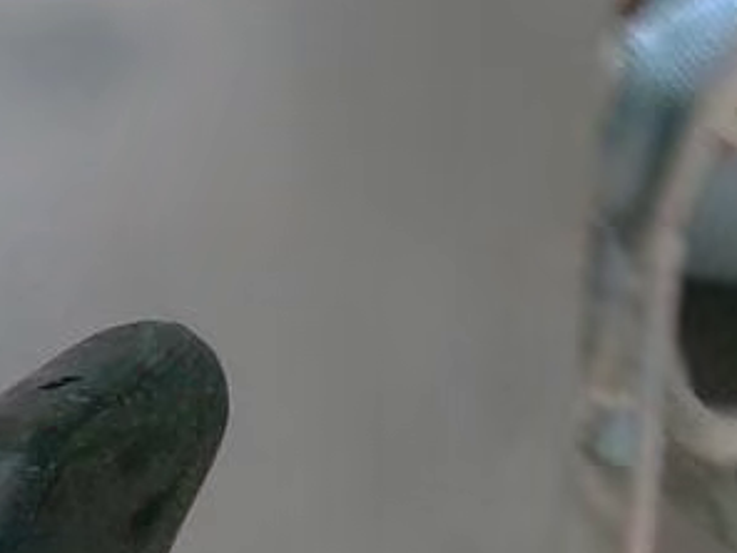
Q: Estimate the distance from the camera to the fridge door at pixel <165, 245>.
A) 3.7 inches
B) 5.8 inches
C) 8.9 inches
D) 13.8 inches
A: D
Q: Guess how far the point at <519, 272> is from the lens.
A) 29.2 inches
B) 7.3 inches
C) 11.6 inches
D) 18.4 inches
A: D
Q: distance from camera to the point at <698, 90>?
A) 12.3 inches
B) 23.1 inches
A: B
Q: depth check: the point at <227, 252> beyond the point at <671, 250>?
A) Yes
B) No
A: B
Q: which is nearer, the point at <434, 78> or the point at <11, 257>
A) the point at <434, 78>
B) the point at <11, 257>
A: B
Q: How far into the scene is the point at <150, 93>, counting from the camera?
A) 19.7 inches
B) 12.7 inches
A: B
